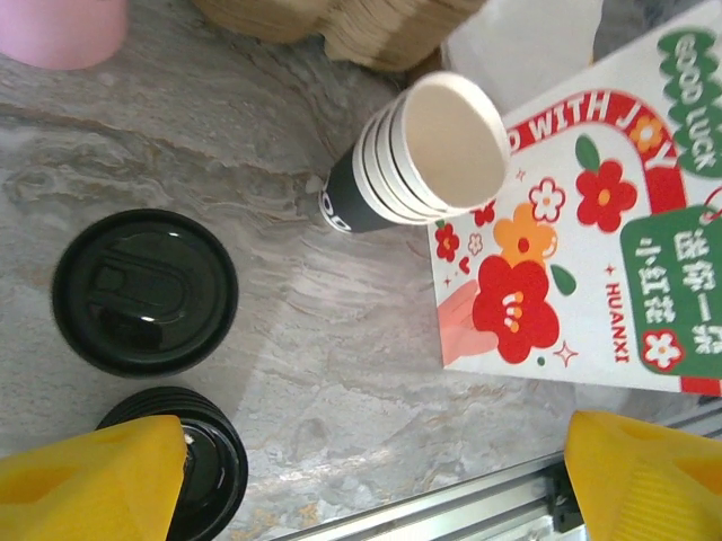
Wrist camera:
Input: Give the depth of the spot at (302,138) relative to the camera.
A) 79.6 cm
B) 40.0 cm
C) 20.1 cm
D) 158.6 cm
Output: B) 40.0 cm
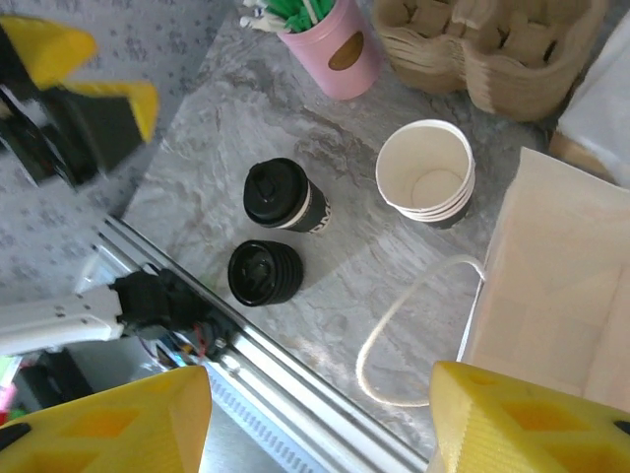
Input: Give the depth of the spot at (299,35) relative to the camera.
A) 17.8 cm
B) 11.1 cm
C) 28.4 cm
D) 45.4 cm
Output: D) 45.4 cm
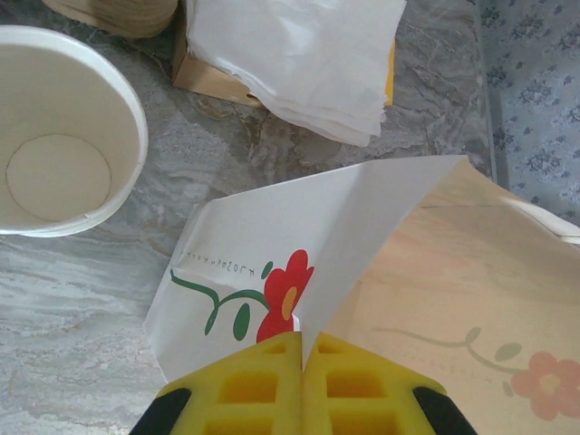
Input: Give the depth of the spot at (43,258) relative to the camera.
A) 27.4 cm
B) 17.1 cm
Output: A) 27.4 cm
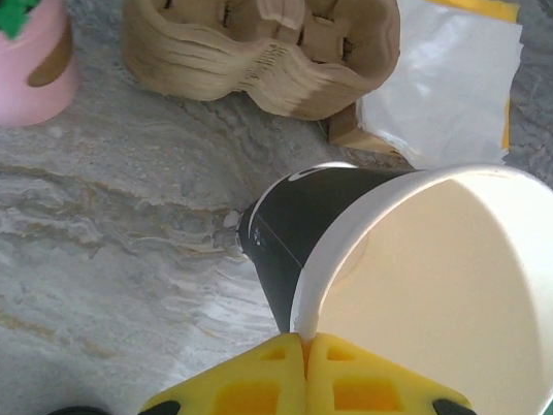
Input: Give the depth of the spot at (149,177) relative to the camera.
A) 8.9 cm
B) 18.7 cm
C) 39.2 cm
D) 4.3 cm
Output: C) 39.2 cm
